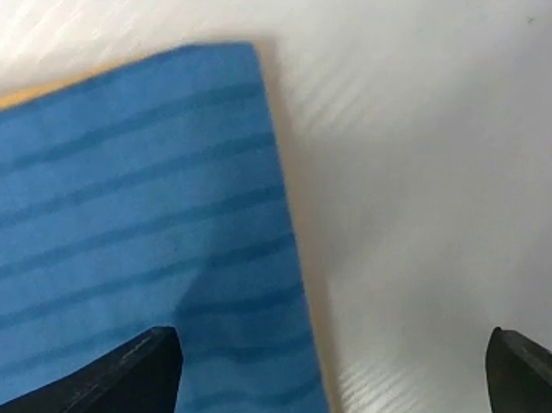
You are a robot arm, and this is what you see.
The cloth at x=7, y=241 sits 0.086 metres from the gripper's fingertips.
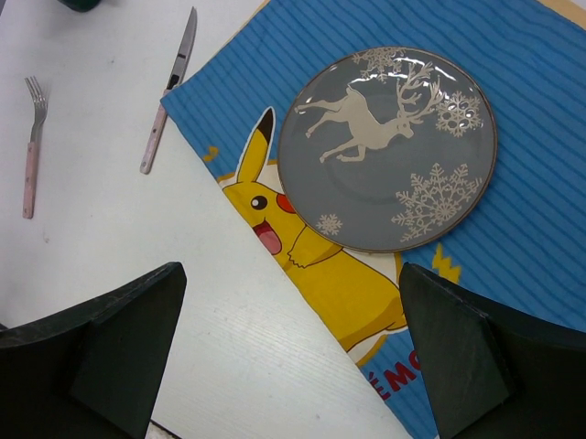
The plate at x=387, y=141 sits 0.262 metres from the gripper's fingertips.
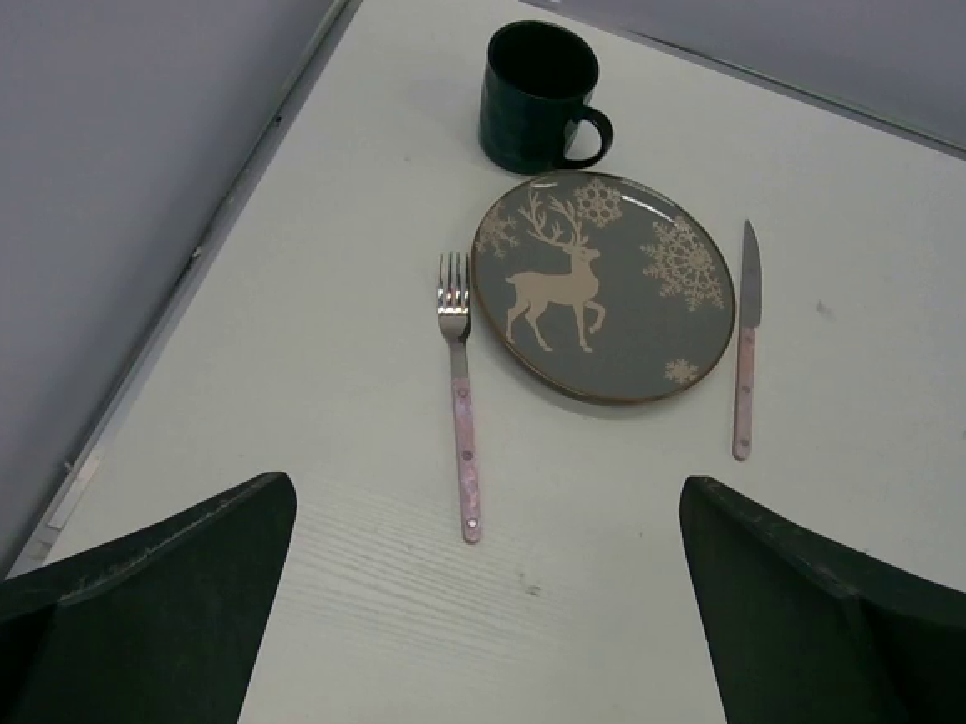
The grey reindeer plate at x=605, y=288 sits 0.397 metres from the gripper's fingertips.
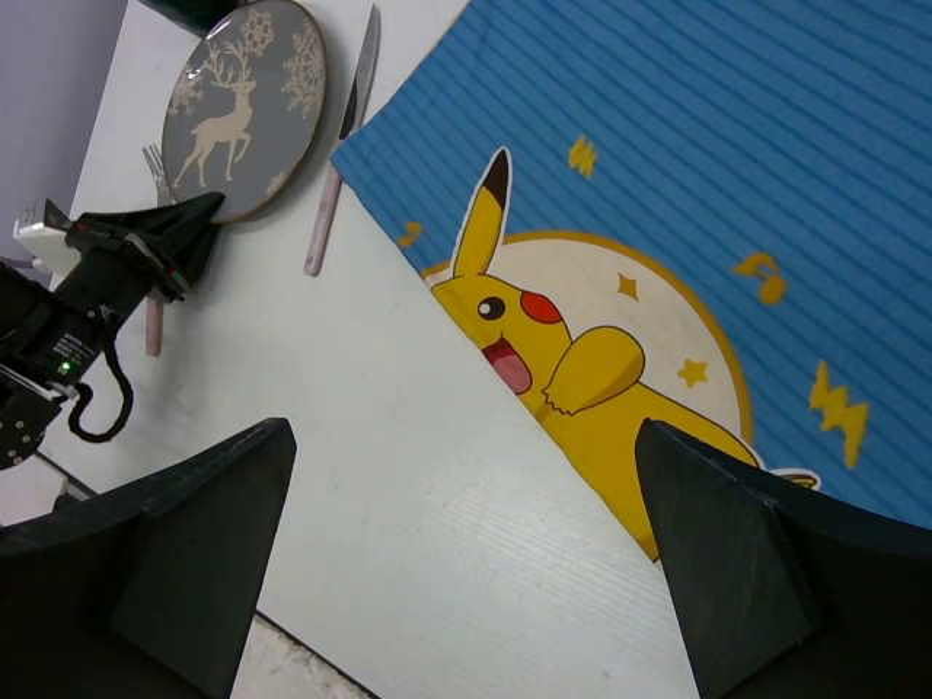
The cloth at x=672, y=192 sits 0.256 metres from the gripper's fingertips.
